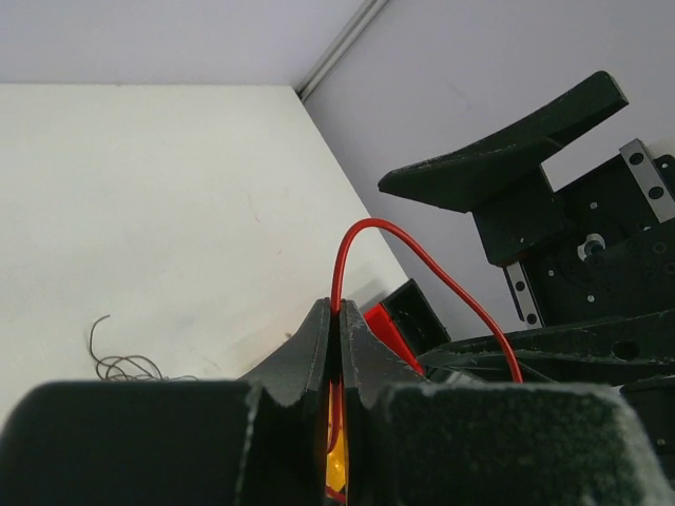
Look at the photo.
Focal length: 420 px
the depth at the spot at column 309, row 214? A rough figure will do. 80cm
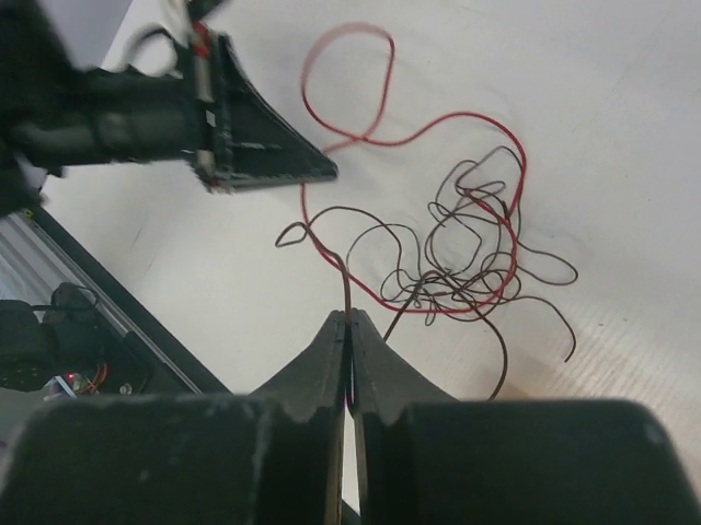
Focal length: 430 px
the depth at the spot at column 588, row 72? A rough figure will do. 34cm
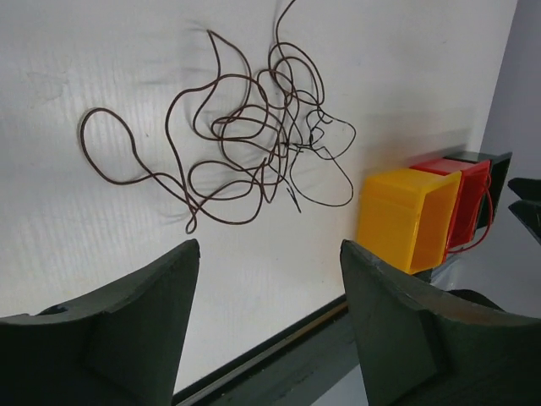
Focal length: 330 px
the depth at the spot at column 177, row 216? A rough figure will do. 26cm
